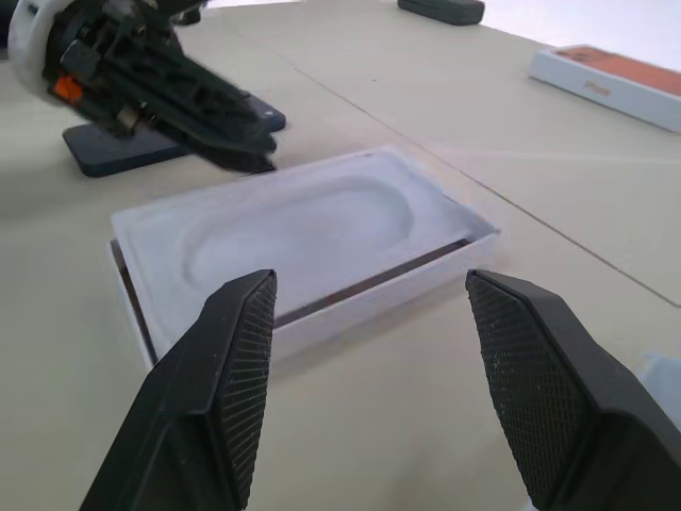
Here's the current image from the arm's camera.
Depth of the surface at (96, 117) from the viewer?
It's about 20.1 centimeters away.
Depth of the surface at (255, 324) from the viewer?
It's about 7.9 centimeters away.
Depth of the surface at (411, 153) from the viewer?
It's about 34.6 centimeters away.
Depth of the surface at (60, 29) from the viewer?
It's about 17.9 centimeters away.
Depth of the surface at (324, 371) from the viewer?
It's about 18.0 centimeters away.
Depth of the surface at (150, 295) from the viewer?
It's about 18.4 centimeters away.
